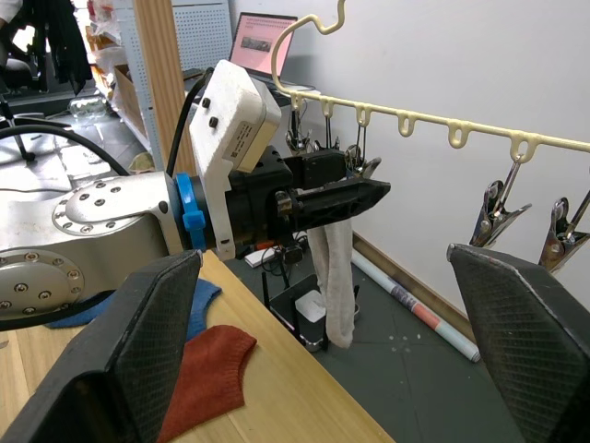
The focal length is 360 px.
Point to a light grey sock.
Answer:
(334, 278)

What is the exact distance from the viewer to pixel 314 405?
1.100 ft

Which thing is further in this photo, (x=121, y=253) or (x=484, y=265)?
(x=121, y=253)

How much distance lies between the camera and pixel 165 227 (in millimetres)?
194

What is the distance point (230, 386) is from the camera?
1.122 feet

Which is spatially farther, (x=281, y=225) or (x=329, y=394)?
(x=329, y=394)

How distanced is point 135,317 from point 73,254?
136 millimetres

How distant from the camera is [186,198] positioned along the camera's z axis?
200mm

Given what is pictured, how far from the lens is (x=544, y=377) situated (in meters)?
0.07

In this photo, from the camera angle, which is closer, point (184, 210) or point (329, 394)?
point (184, 210)

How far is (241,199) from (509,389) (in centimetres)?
15.4

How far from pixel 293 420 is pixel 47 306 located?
0.762 feet

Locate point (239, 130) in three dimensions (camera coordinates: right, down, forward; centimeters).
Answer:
(-2.5, -4.2, 16.9)

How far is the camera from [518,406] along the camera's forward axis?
7.4cm

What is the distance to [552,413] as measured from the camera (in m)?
0.07

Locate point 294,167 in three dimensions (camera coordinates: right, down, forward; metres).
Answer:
(0.001, -0.034, 0.239)

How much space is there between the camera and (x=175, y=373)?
84mm

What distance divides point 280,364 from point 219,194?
9.48 inches
